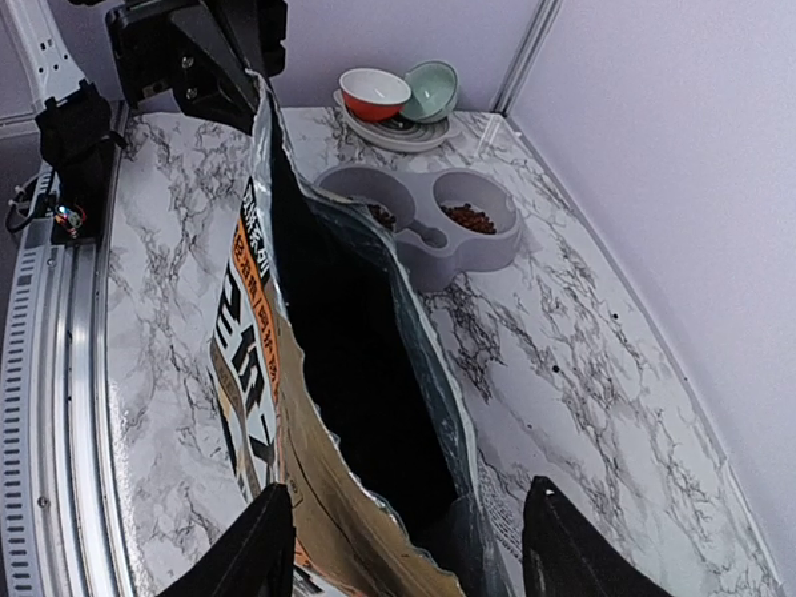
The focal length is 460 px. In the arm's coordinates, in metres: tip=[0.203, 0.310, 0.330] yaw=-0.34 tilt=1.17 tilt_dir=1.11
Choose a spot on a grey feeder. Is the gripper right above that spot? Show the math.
Grey feeder: at (437, 249)
Spot straight below the gripper: (302, 571)
Offset right in the image ≈ 0.116 m
Offset up in the image ≈ 0.344 m
Image right, in the arm's axes = (cos(yaw), sin(yaw)) = (cos(-0.34), sin(-0.34)) = (0.943, -0.333)
Image up, in the arm's axes = (-sin(yaw), cos(yaw)) = (0.333, 0.943)
Move = offset right × image right + offset up × image up = 0.116 × (0.943, -0.333) + 0.344 × (0.333, 0.943) = (0.224, 0.286) m
Target = tip + move = (0.203, 0.310) + (0.224, 0.286) = (0.427, 0.596) m
Length of the move = √(0.224² + 0.286²) = 0.363 m
Lined up (within 0.02 m)? 0.363 ≥ 0.02, so no
